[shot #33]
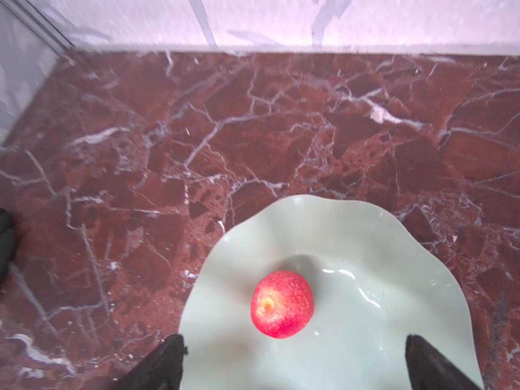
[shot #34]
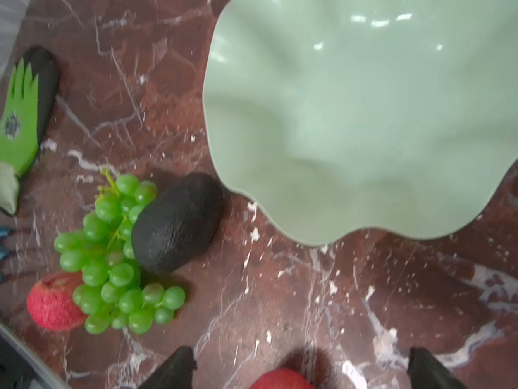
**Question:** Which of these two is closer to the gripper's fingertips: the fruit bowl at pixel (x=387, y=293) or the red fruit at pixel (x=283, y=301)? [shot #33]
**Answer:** The red fruit

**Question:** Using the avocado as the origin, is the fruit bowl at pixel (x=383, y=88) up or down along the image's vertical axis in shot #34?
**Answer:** Up

